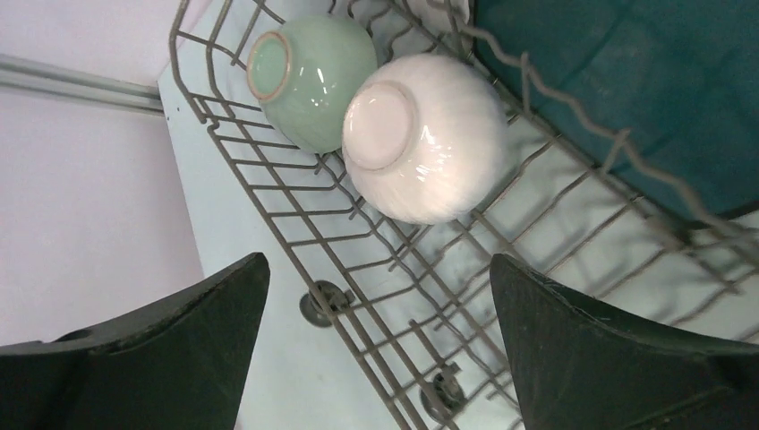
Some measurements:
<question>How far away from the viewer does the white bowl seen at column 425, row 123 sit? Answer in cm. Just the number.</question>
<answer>22.2</answer>
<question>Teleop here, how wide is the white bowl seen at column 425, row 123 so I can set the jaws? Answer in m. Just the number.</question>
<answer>0.106</answer>
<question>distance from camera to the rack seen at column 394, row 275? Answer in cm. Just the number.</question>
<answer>32.1</answer>
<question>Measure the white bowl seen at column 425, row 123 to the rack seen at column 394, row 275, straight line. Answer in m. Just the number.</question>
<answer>0.144</answer>
